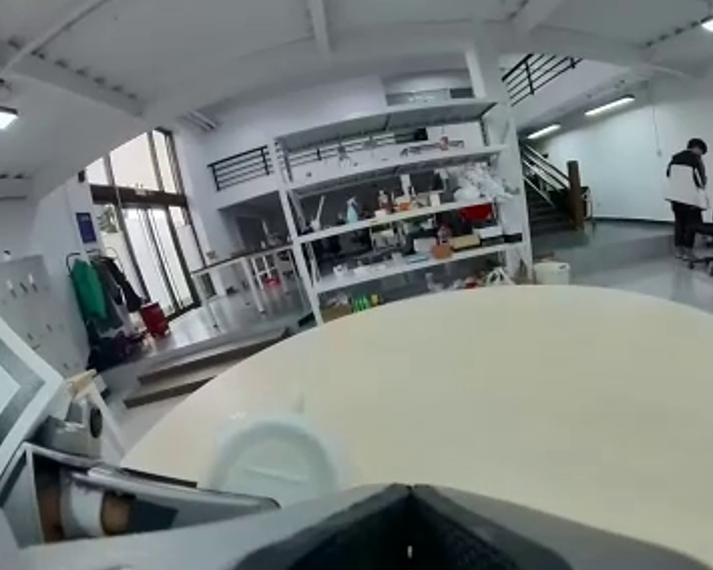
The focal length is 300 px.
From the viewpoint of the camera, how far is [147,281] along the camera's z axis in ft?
16.74

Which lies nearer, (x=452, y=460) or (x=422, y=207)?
(x=452, y=460)

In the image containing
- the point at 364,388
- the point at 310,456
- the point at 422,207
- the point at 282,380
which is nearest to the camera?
the point at 310,456

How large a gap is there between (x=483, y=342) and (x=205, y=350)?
3.26 meters

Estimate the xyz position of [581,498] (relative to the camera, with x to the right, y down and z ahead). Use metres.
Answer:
(0.177, 0.169, 0.161)

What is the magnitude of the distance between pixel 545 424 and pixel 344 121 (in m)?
2.47

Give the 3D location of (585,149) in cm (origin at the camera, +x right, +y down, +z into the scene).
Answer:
(413.2, -275.0, 455.1)

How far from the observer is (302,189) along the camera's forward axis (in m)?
2.45

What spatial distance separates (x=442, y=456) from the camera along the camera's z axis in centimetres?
26.7

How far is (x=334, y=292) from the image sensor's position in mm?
2801

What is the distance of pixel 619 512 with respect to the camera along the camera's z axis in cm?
13.3

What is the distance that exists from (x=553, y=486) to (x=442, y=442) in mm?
126

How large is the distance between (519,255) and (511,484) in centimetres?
287.0

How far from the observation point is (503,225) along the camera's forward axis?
250.7cm

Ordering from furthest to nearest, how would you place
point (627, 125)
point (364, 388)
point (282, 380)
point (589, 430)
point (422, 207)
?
point (627, 125) > point (422, 207) > point (282, 380) > point (364, 388) > point (589, 430)

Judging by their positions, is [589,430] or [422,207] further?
[422,207]

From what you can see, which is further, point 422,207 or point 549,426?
point 422,207

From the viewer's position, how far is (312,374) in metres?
0.53

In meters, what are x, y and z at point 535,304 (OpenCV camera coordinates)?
(0.375, 0.032, 0.565)

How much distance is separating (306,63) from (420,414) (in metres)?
3.23

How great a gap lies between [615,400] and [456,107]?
2.66m

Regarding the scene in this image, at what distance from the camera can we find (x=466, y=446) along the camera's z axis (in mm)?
269

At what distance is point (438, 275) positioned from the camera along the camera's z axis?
2.98m
